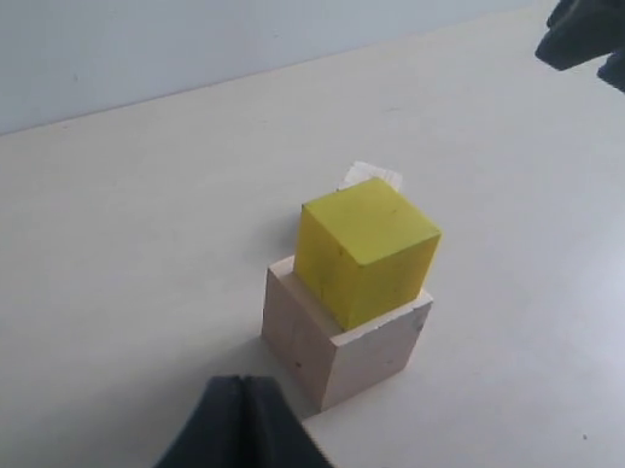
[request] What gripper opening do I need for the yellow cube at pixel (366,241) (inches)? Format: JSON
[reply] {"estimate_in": 3.2}
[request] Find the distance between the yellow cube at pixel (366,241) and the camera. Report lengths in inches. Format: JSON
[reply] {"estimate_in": 13.2}
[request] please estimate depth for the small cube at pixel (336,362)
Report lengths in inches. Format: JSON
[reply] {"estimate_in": 14.7}
